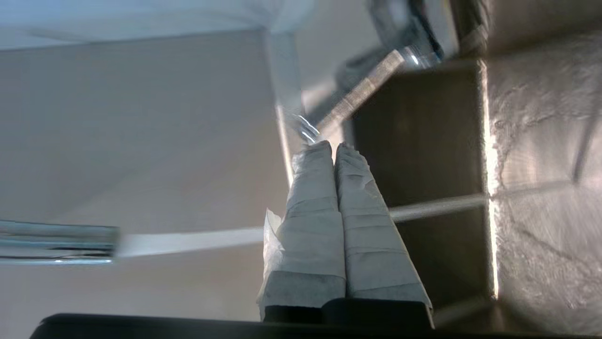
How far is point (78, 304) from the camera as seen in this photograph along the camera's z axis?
1.726 feet

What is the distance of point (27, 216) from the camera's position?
49.6cm

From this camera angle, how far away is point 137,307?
54.8 centimetres

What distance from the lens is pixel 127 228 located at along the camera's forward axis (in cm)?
53.4

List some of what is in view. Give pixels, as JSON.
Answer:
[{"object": "lever", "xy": [308, 129]}]
